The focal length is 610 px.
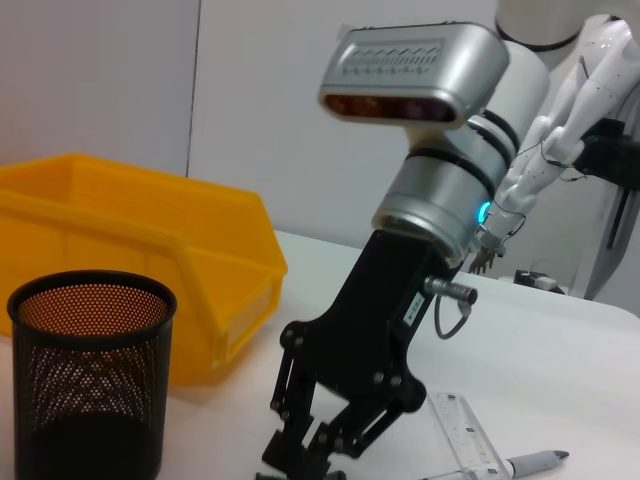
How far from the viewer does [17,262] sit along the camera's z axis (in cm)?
43.8

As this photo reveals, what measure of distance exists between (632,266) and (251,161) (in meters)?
1.54

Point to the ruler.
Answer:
(465, 449)

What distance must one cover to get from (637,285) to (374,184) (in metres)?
1.49

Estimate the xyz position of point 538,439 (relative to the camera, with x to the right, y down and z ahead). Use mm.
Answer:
(162, 142, 442)

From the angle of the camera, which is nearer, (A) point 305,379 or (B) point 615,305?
(A) point 305,379

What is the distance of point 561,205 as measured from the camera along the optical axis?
2270 mm

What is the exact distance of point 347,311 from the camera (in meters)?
0.32

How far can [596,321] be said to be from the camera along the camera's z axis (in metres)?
0.68

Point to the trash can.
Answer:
(140, 254)

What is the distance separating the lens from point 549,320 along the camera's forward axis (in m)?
0.66

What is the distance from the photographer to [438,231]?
32.0 centimetres

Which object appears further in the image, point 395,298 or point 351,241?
point 351,241

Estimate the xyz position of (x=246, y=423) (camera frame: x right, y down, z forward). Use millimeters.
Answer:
(-45, 122, 411)

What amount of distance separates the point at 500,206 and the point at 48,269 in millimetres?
1699

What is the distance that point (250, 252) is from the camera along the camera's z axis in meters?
0.52

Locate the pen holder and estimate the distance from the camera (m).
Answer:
[89, 385], 0.296 m

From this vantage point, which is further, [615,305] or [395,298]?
[615,305]

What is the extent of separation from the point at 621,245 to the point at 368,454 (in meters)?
1.76

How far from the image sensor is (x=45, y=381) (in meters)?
0.29
